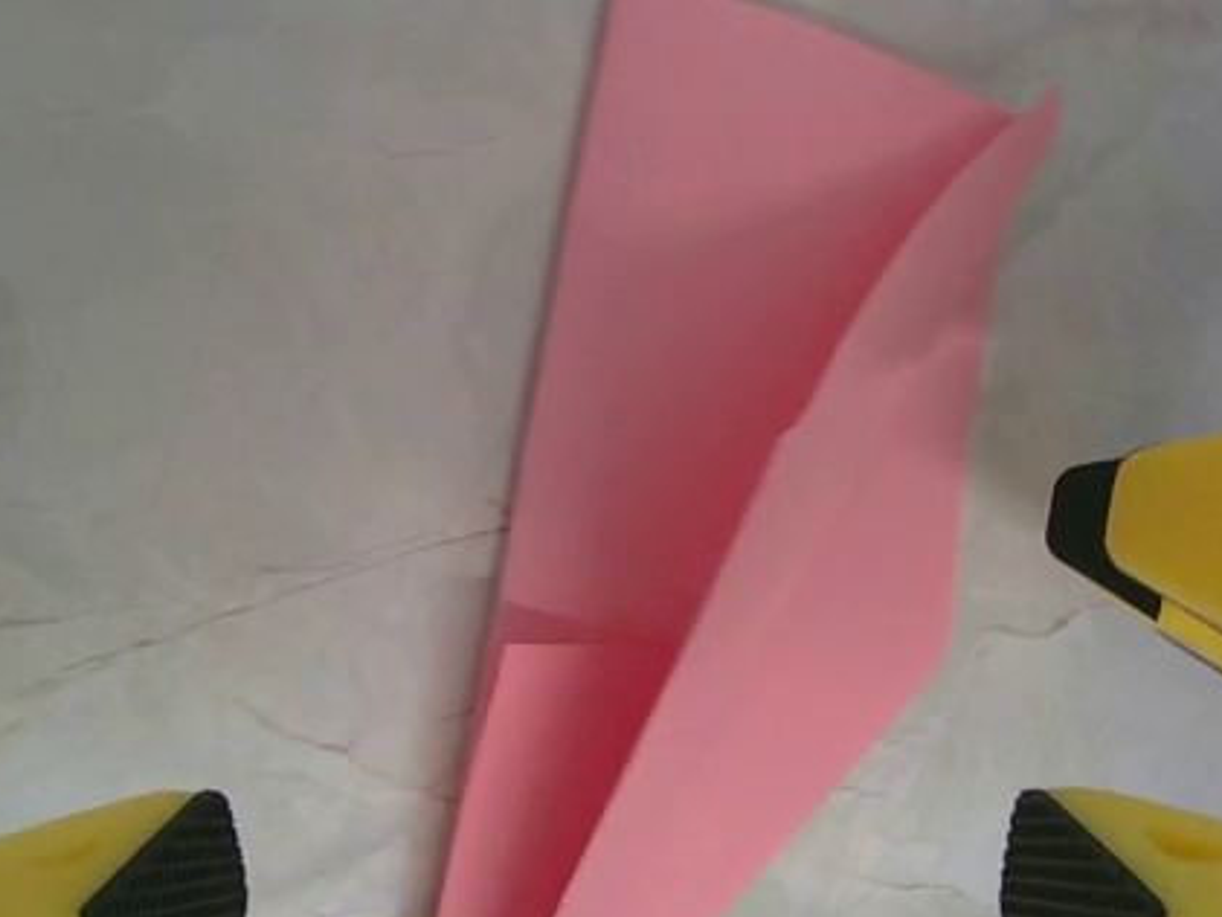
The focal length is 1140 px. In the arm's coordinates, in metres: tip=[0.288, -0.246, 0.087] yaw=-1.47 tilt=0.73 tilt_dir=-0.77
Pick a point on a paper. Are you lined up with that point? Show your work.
Paper: at (727, 581)
Going straight down, the gripper lands at: (320, 683)
Gap right in the image ≈ 0.067 m
Gap up in the image ≈ 0.007 m
Image right, in the arm's axes = (cos(yaw), sin(yaw)) = (cos(-1.47), sin(-1.47)) = (0.101, -0.995)
Image up, in the arm's axes = (-sin(yaw), cos(yaw)) = (0.995, 0.101)
Move = gap right × image right + gap up × image up = 0.067 × (0.101, -0.995) + 0.007 × (0.995, 0.101) = (0.014, -0.066) m
New position = tip + move = (0.288, -0.246) + (0.014, -0.066) = (0.302, -0.312) m
Length of the move = √(0.014² + (-0.066)²) = 0.067 m
Lined up (within 0.02 m)? 0.067 ≥ 0.02, so no
